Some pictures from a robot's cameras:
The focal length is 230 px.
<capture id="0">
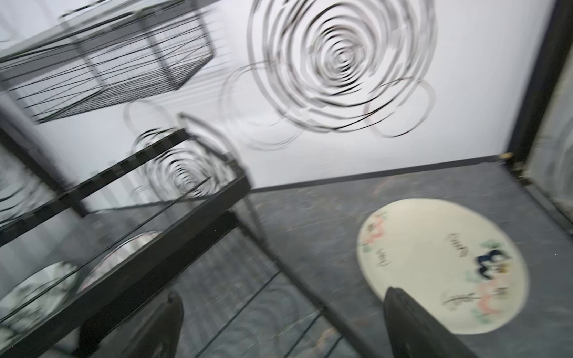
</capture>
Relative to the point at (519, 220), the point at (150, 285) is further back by 56 mm.
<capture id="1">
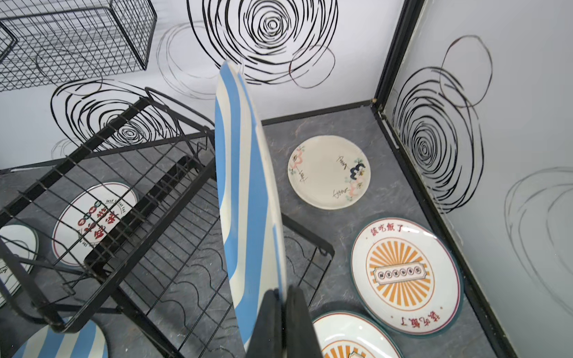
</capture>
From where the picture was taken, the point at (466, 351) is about 400 mm away.
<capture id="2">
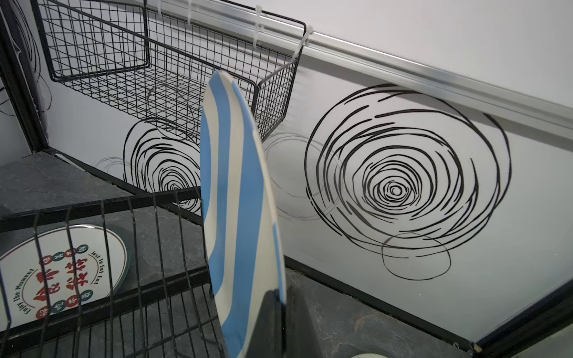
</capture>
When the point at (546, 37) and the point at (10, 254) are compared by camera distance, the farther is the point at (10, 254).
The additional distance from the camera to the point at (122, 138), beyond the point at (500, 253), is 161 mm.
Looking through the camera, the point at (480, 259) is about 424 mm away.
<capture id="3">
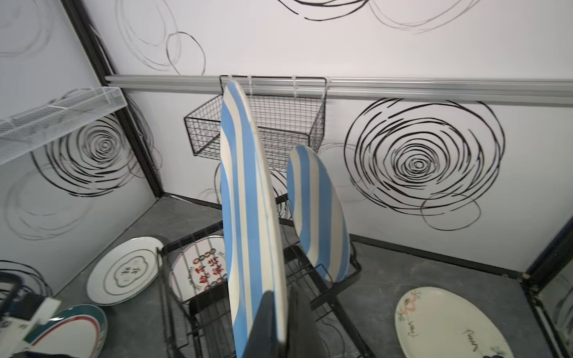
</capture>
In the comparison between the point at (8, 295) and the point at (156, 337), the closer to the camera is the point at (8, 295).
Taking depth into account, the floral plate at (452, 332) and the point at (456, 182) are 294 mm apart.
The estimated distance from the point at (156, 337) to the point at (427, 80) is 756 mm.
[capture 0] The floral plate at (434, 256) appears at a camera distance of 348 mm.
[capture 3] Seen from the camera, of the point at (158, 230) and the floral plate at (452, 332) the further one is the point at (158, 230).
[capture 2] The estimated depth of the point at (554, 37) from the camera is 263 mm.
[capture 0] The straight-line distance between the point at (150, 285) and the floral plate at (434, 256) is 469 mm.
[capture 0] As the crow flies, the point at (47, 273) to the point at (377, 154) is 834 mm.
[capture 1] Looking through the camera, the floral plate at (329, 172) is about 572 mm away.
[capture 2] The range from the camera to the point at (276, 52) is 332 mm.
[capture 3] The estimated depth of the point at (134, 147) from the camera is 812 mm.
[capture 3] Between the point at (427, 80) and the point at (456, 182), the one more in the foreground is the point at (427, 80).
